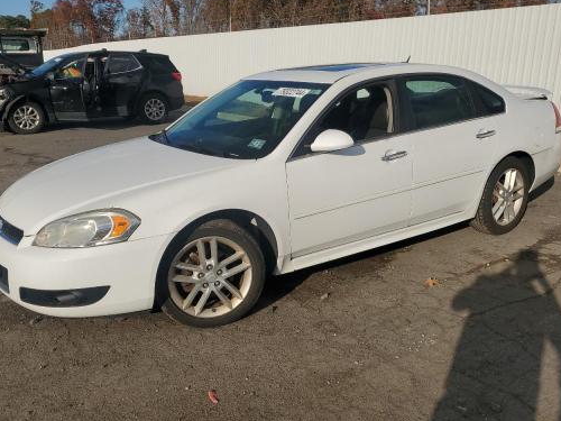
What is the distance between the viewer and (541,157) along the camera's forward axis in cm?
566

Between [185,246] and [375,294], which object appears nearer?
[185,246]

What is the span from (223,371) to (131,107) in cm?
1102

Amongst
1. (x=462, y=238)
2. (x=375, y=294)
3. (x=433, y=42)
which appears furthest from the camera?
(x=433, y=42)

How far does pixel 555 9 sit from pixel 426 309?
8.79 meters

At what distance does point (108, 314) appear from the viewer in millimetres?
3491

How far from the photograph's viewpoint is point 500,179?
17.6ft

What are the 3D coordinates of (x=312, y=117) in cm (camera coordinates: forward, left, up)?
(417, -22, 65)

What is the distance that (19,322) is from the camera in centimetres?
381

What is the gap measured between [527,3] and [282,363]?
14461mm

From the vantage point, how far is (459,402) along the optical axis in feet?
9.69

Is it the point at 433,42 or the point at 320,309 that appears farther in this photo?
the point at 433,42

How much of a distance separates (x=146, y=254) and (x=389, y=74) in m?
2.41

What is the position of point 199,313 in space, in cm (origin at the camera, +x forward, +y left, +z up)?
(371, 51, -64)

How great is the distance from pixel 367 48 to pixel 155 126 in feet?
18.1

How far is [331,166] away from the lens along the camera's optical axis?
4.12 meters

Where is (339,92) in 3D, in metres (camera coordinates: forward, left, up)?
(4.34, -0.43, 0.85)

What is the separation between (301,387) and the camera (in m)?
3.11

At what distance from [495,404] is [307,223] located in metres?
1.65

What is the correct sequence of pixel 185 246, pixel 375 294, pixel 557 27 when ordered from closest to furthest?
pixel 185 246 → pixel 375 294 → pixel 557 27

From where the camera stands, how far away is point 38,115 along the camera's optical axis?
40.6 ft

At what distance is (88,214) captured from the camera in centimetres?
344

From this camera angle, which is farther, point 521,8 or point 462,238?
point 521,8
